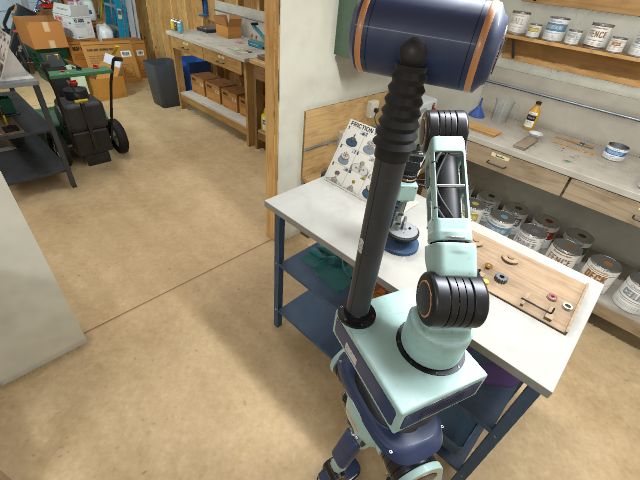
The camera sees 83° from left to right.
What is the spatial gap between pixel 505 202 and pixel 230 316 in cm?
229.7

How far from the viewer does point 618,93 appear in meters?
2.160

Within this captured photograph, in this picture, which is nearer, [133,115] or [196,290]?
[196,290]

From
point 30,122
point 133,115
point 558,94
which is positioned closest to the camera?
point 558,94

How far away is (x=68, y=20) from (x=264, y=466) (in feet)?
20.606

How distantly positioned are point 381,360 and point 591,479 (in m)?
1.561

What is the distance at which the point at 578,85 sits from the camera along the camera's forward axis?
227.3cm

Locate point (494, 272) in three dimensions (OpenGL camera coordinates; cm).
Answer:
(61.7, -11.5, -126.6)

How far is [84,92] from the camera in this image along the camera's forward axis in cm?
309.7

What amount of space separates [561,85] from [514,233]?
100.8 cm

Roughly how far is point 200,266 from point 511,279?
73.85 inches

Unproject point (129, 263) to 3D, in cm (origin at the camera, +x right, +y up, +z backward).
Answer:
(-126.3, -15.6, -237.6)

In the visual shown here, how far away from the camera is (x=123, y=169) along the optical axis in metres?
3.344

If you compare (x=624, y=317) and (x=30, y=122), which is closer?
(x=624, y=317)

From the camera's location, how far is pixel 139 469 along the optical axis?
145.3cm

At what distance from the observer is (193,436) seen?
1.568 m

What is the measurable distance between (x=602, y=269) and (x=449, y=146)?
197.8 cm

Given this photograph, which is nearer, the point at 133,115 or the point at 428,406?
the point at 428,406

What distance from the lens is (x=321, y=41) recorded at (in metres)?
2.043

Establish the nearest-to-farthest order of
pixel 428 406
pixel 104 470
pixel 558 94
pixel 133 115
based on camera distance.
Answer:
pixel 428 406 < pixel 104 470 < pixel 558 94 < pixel 133 115

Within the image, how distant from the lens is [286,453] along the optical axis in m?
1.546

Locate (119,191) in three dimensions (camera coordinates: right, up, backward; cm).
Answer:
(-170.4, 41.2, -304.6)

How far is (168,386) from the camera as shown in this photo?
1737 mm
